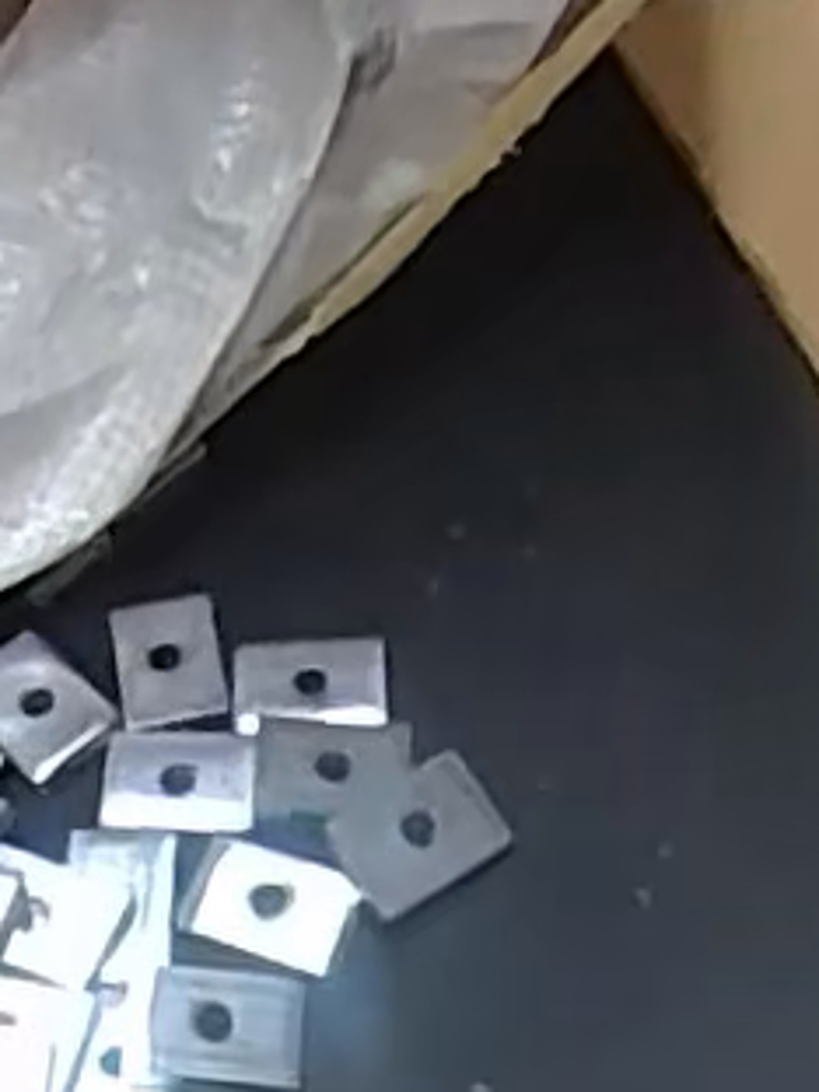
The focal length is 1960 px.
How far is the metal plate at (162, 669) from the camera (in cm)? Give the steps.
Opposite edges: (156, 600), (178, 723)
Real size ≈ 2.3 cm
Apparent size = √((178 − 156)² + (723 − 600)²) = 125 px
Depth = focal length × real size / apparent size = 1960 × 2.3 / 125 = 36.1 cm
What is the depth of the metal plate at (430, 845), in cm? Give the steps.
Opposite edges: (348, 877), (486, 790)
Real size ≈ 2.8 cm
Apparent size = √((486 − 348)² + (877 − 790)²) = 163 px
Depth = focal length × real size / apparent size = 1960 × 2.8 / 163 = 33.7 cm
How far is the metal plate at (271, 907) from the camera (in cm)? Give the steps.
Opposite edges: (195, 877), (346, 932)
Real size ≈ 2.7 cm
Apparent size = √((346 − 195)² + (932 − 877)²) = 161 px
Depth = focal length × real size / apparent size = 1960 × 2.7 / 161 = 32.9 cm
